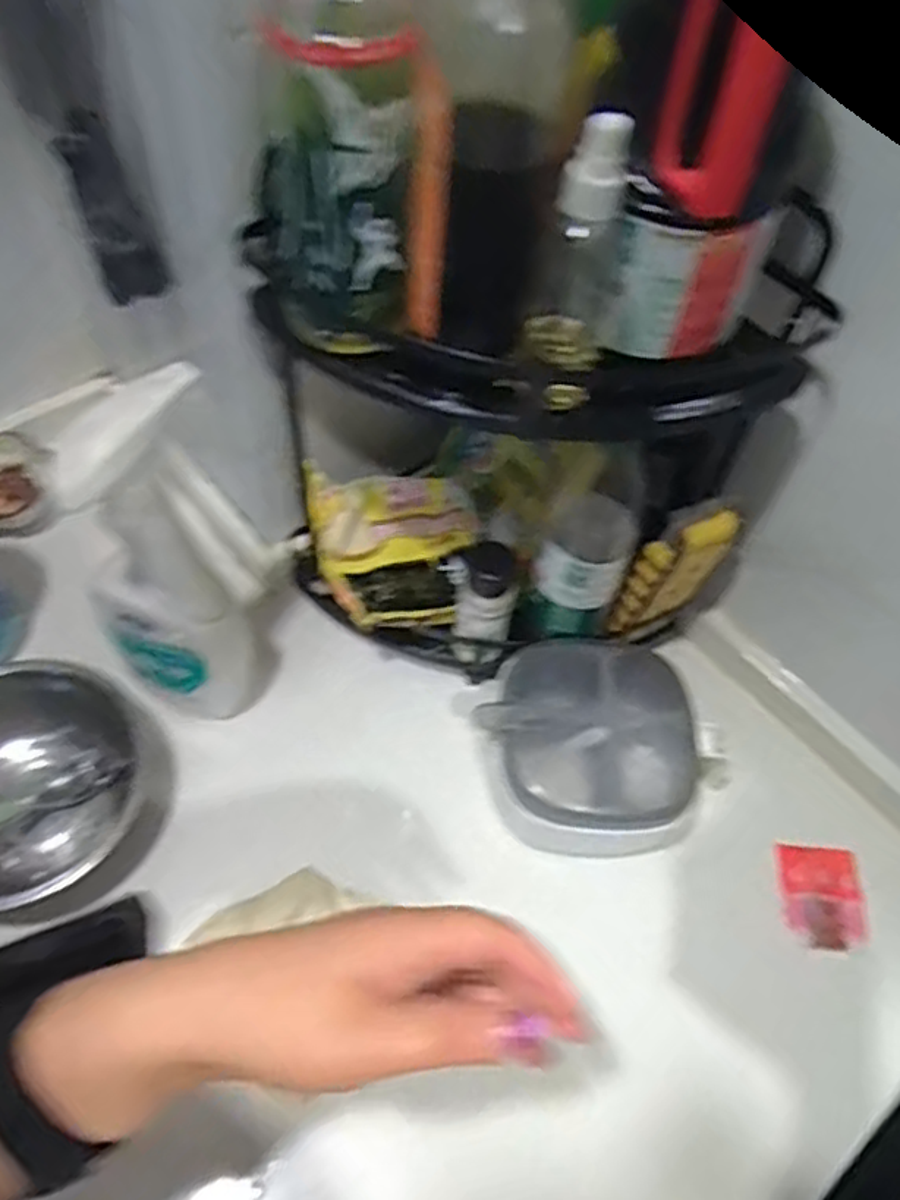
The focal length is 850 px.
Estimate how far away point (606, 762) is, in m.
0.570
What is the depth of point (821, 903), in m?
0.593
